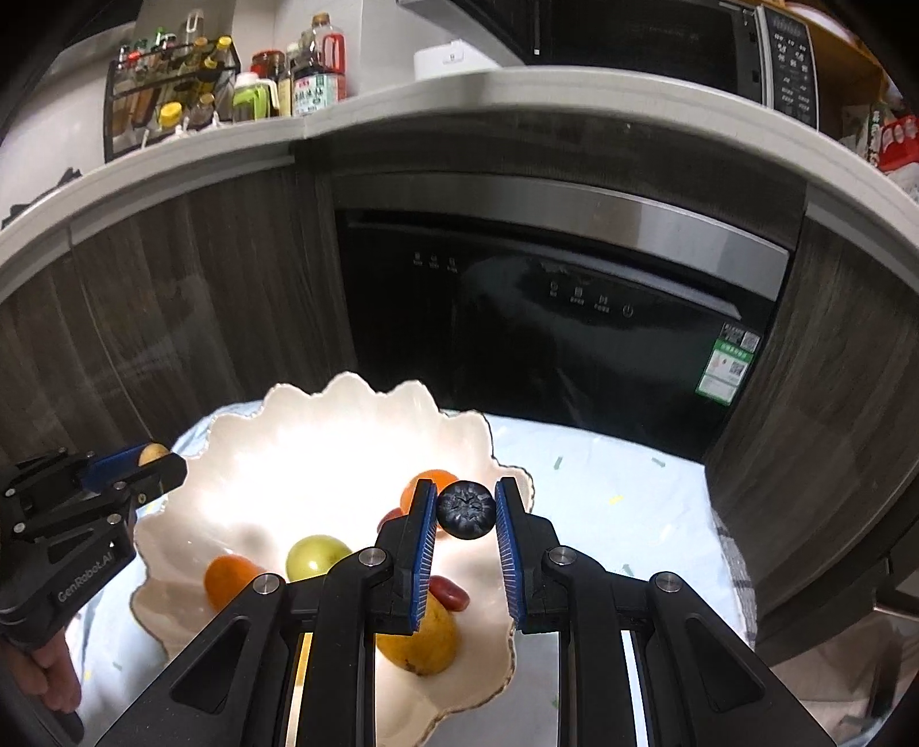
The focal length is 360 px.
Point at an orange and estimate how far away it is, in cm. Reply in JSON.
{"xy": [228, 574], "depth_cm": 17.2}
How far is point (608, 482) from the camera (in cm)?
28.6
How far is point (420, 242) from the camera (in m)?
0.424
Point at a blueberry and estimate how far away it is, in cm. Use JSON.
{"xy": [467, 512], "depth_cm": 11.3}
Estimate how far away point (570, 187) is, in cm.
28.4
